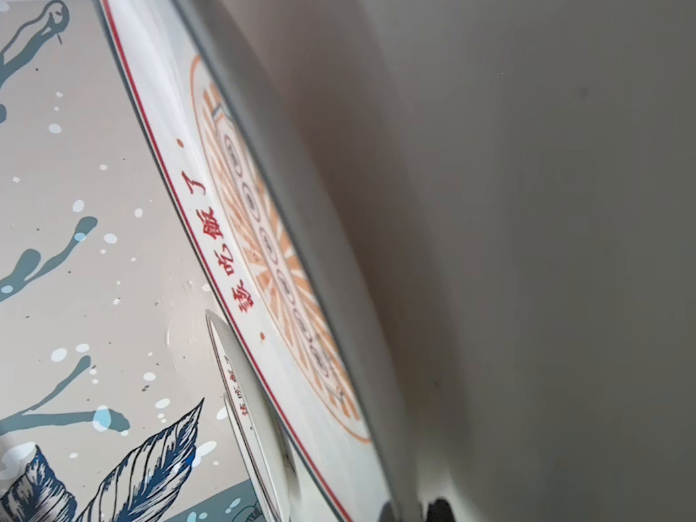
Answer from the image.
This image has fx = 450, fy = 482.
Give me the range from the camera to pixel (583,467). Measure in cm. Around 5.9 centimetres.
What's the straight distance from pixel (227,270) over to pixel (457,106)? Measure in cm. Around 15.2 centimetres.
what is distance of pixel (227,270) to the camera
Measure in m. Around 0.198 metres.
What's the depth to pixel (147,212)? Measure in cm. Around 50.6 centimetres.
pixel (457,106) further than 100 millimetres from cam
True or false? False.
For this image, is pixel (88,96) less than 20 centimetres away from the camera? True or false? False.
